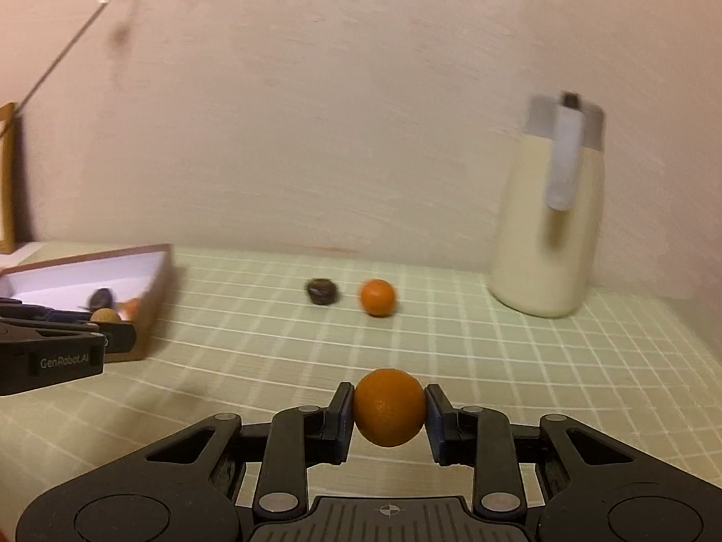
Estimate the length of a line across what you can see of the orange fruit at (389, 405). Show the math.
True size ≈ 2.8 cm
Endpoints: (389, 368), (389, 446)
Apparent size = 446 - 368 = 78 px
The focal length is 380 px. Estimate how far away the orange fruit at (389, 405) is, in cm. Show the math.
Depth = focal length * true size / apparent size = 380 * 2.8 / 78 = 13.6 cm
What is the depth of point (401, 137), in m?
0.510
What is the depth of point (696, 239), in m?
0.528
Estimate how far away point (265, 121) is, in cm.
50.6
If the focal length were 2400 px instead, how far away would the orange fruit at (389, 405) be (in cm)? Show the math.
Depth = focal length * true size / apparent size = 2400 * 2.8 / 78 = 86.2 cm
